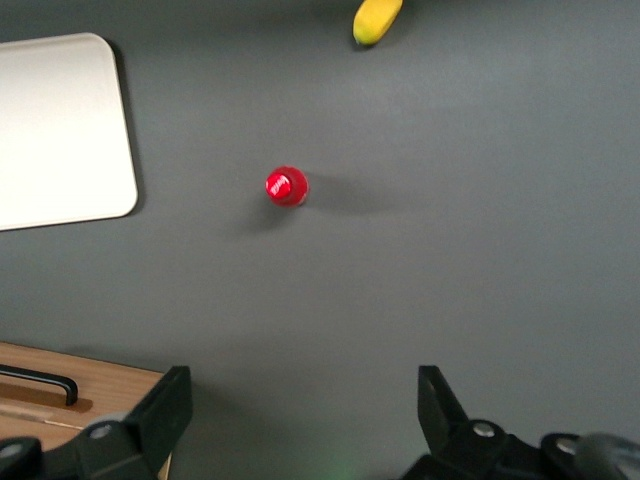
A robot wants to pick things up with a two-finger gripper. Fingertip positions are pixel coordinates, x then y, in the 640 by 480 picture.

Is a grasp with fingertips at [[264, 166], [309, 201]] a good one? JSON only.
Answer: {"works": true}

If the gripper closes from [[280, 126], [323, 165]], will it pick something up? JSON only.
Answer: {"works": false, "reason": "misses"}

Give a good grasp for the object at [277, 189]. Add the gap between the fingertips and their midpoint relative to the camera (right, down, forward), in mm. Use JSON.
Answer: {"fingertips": [[261, 167], [309, 203]], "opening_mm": 73, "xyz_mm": [-48, -68, 479]}

